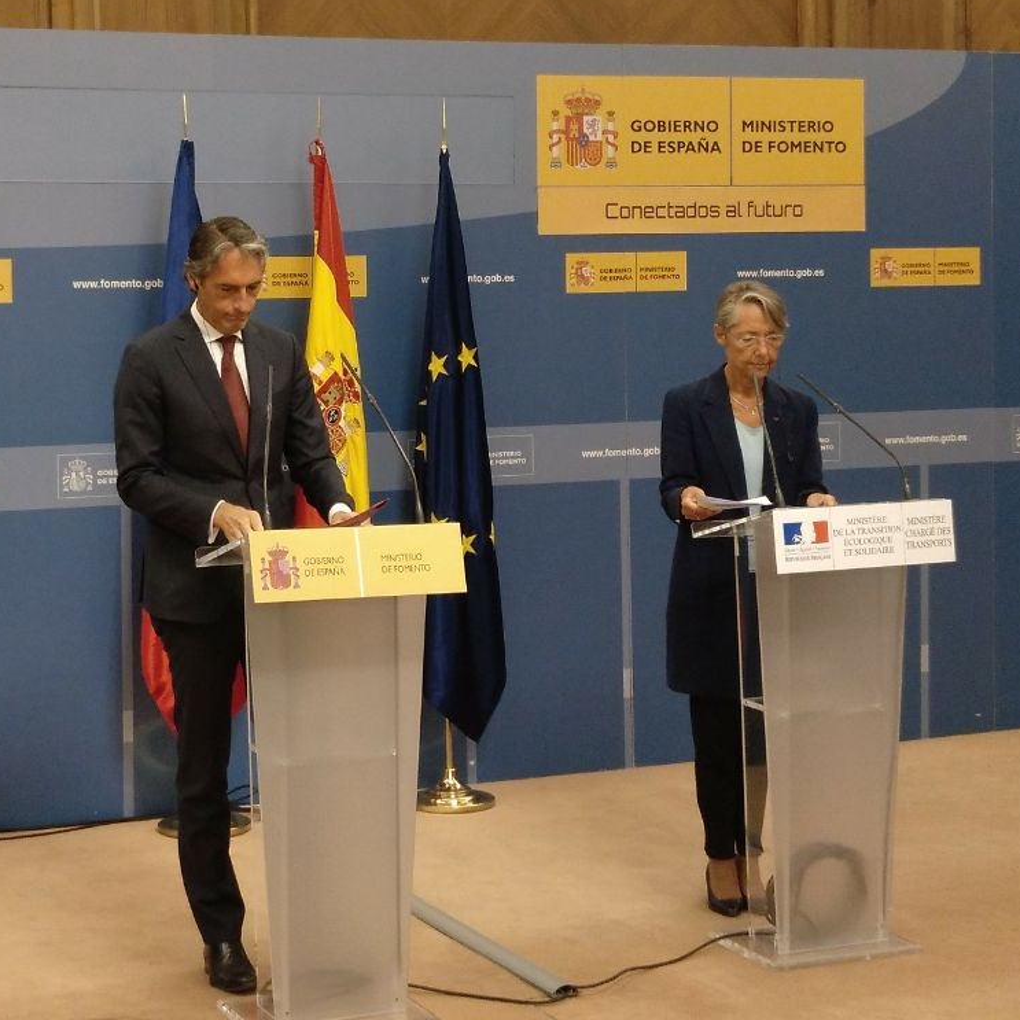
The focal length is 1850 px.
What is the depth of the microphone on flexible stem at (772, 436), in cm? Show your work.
Edges: (771, 382), (774, 506)
Actual size across the line of sight ≈ 30.2 cm
Size in pixels = √((774 - 771)² + (506 - 382)²) = 124 px
Distance = focal length · actual size / size in pixels = 1850 · 30.2 / 124 = 450.6 cm
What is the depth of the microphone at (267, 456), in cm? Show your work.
Edges: (268, 368), (267, 526)
Actual size across the line of sight ≈ 37.2 cm
Size in pixels = √((268 - 267)² + (526 - 368)²) = 158 px
Distance = focal length · actual size / size in pixels = 1850 · 37.2 / 158 = 435.6 cm
